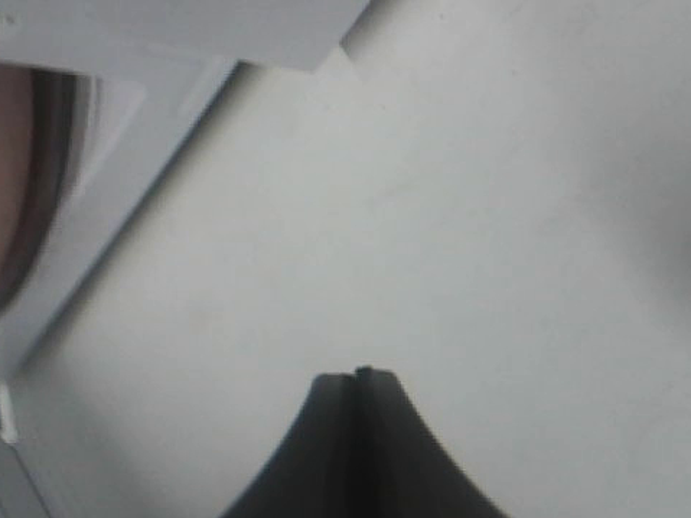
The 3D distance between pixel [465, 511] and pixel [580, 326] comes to 13.4 cm.
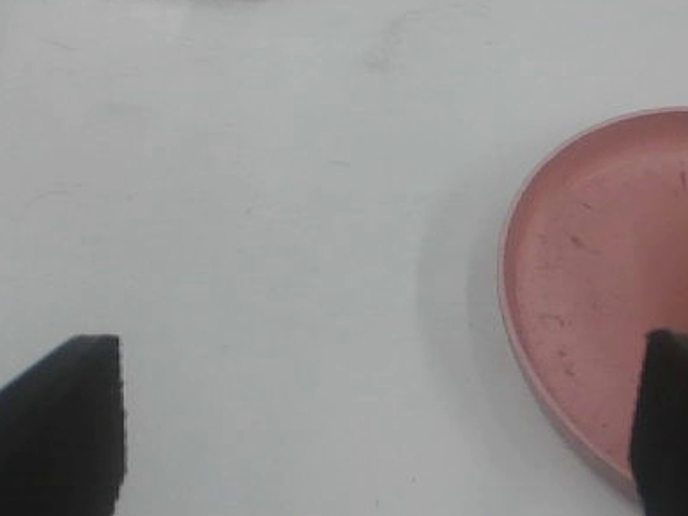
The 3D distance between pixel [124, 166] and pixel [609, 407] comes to 26.3 cm.
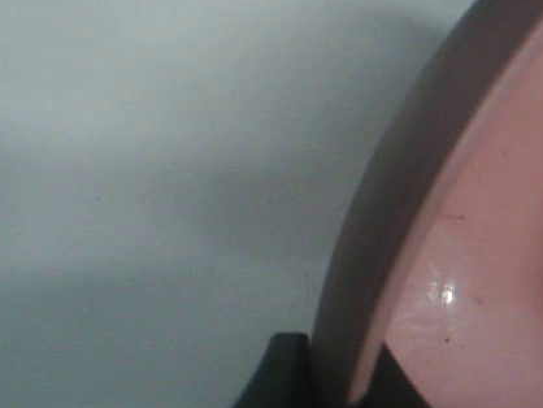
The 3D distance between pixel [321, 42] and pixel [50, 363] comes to 15.5 cm.
